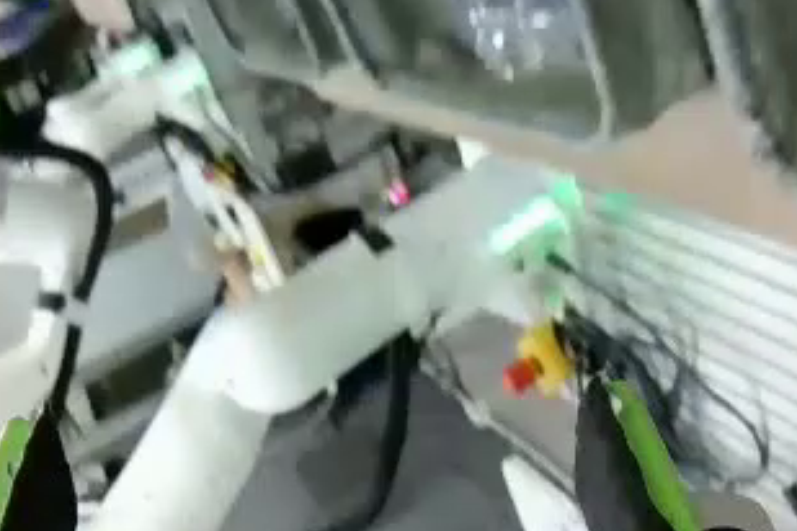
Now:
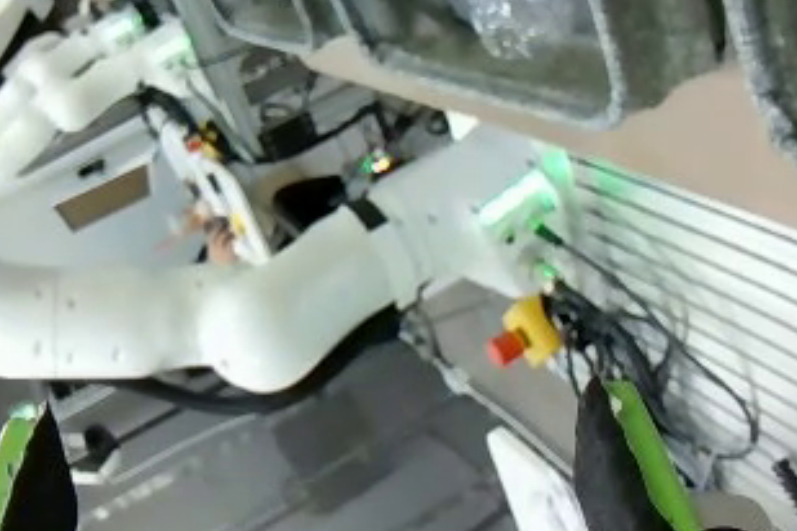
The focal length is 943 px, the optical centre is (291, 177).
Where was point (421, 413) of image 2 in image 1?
[443, 447]
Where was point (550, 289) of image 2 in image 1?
[561, 317]
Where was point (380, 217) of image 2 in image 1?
[388, 243]
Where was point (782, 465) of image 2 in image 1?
[793, 490]
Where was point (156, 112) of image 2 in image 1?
[173, 143]
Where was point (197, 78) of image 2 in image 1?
[214, 109]
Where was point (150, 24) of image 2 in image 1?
[167, 55]
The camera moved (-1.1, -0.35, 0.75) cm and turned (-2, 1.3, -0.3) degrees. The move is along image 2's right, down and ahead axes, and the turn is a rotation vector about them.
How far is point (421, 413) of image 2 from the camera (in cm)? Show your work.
Same point in image 1: (443, 447)
Lens distortion: too large to triangulate
Depth by eye ≈ 445.7 cm
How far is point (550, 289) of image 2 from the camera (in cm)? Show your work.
Same point in image 1: (561, 317)
Lens distortion: too large to triangulate
Depth by eye ≈ 98.6 cm
